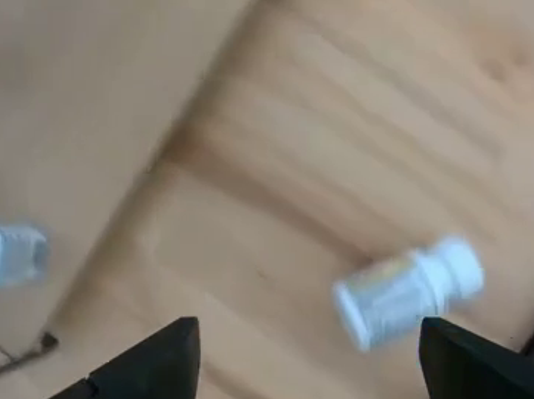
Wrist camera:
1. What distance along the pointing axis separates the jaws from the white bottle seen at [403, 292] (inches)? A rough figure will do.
7 inches ahead.
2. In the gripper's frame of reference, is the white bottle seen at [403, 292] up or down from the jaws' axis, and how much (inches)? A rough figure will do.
Go 3 inches down.
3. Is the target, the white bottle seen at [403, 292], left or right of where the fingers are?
Looks like right.
